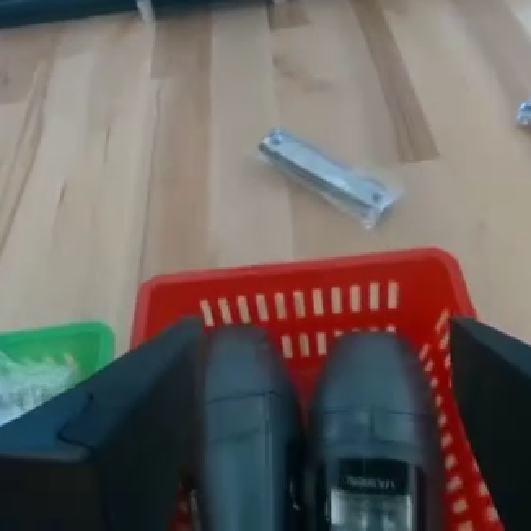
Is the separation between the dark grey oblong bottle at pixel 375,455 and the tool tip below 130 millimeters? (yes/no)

yes

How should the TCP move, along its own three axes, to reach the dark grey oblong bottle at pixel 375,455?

right 17 millimeters, down 60 millimeters, forward 32 millimeters

